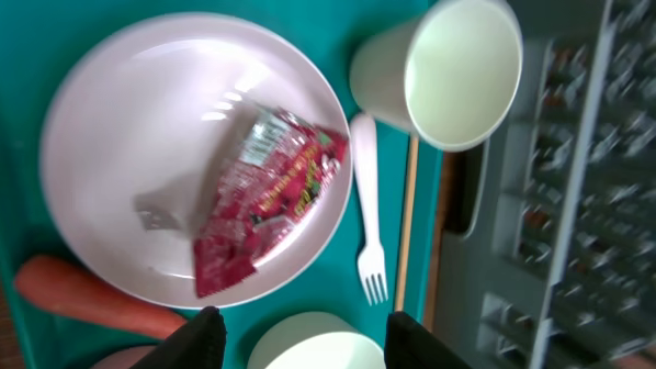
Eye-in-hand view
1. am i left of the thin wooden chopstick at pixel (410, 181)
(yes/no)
yes
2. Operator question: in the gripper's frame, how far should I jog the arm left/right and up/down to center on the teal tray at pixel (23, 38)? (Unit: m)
left by 0.151 metres, then up by 0.066 metres
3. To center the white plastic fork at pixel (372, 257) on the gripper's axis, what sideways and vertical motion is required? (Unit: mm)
right by 56 millimetres, then down by 104 millimetres
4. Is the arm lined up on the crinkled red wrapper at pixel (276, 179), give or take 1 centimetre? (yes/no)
no
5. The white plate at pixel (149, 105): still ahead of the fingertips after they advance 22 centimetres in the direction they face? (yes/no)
no
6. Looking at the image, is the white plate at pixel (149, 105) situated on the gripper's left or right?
left
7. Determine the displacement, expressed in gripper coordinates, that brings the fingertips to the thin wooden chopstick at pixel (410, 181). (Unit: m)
right by 0.087 metres, then down by 0.044 metres, then forward by 0.199 metres
